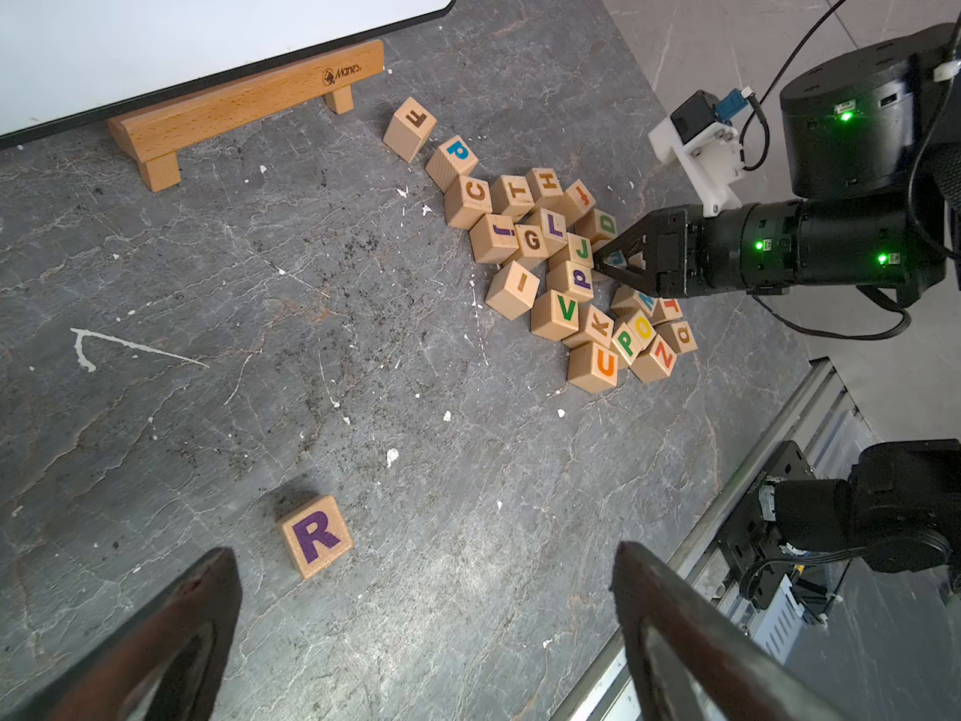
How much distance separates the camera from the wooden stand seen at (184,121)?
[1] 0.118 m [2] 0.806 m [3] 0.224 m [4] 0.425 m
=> 3
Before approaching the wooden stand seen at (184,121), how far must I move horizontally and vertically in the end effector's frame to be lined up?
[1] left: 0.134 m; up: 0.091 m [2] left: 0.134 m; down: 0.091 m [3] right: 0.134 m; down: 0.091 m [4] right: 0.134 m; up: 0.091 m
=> 1
